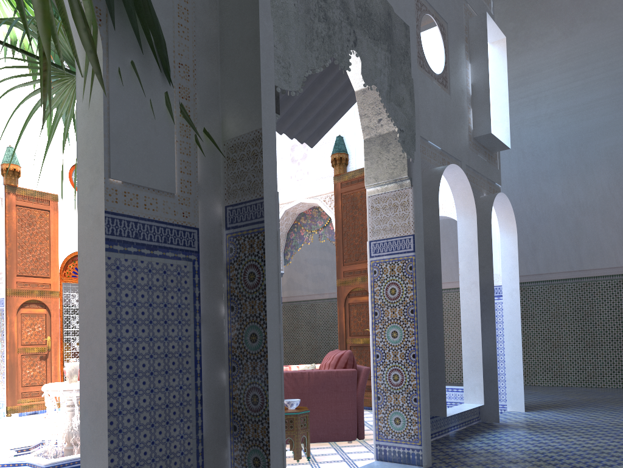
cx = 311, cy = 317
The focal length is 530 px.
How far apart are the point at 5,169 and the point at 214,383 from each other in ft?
16.8

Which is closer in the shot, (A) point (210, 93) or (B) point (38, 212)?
(A) point (210, 93)

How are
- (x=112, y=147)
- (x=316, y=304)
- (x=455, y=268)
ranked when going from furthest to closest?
(x=316, y=304), (x=455, y=268), (x=112, y=147)

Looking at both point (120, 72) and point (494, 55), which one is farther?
point (494, 55)

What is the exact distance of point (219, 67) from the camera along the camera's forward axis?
2123 millimetres

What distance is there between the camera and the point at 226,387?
6.81ft

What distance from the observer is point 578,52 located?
21.4 ft

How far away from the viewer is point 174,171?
190 centimetres

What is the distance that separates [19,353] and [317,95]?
14.5ft

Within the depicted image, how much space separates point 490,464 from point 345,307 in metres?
3.10

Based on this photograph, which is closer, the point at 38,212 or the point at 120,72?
the point at 120,72

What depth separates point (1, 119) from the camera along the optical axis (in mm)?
5836

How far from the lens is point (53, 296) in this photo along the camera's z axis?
6.13 metres

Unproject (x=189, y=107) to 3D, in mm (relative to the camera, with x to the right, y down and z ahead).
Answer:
(-452, -780, 1976)

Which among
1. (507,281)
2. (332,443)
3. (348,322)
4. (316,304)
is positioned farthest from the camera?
(316,304)

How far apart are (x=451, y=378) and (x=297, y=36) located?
6.09 meters

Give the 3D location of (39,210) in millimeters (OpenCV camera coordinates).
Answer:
(-3094, -1223, 6056)

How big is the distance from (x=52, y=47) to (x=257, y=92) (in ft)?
2.59

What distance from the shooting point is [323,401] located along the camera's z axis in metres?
3.82

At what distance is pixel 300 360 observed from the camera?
9118mm

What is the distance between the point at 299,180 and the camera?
20.4 feet

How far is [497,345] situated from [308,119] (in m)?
2.63

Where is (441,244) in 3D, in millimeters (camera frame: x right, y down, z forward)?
(1845, -1045, 7572)
